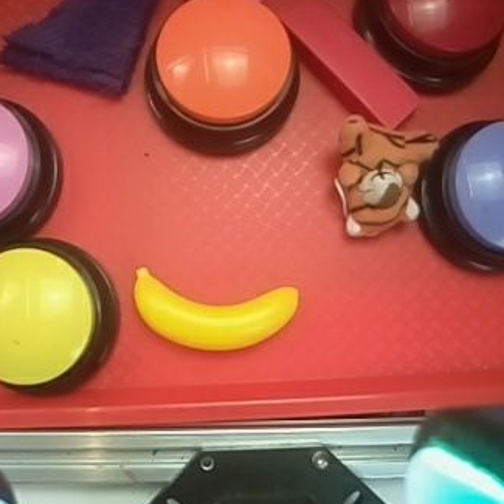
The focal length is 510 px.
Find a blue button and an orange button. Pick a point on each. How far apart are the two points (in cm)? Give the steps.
Blue button: at (503, 188), depth ≈ 25.8 cm
Orange button: at (224, 61), depth ≈ 25.7 cm
Difference in the image plane ≈ 15.7 cm
Depth difference = 25.8 - 25.7 = 0.1 cm
Distance = √(difference in the image plane² + depth difference²) = √(15.7² + 0.1²) = 15.7 cm
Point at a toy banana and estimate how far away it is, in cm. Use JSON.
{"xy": [216, 312], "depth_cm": 27.5}
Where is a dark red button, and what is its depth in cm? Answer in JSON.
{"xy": [438, 5], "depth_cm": 26.5}
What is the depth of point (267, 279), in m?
0.289
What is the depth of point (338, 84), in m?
0.282
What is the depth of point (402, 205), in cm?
26.9
